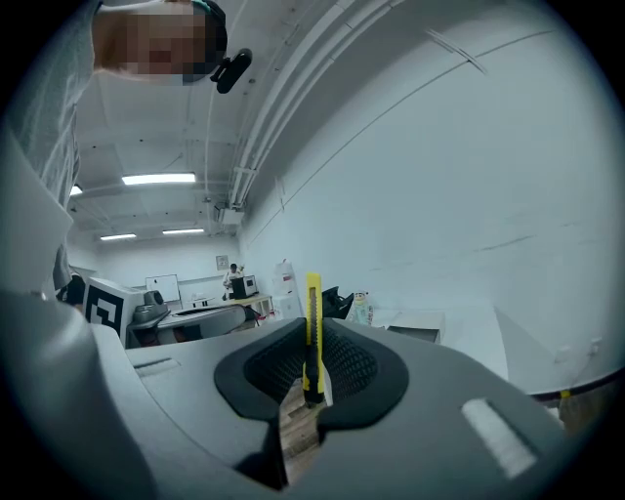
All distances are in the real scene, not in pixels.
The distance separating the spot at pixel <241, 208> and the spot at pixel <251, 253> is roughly 1.3m.
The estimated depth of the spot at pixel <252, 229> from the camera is 3.7m.
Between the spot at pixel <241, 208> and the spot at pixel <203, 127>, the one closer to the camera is the spot at pixel <203, 127>.
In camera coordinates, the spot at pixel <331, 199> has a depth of 1.3m.
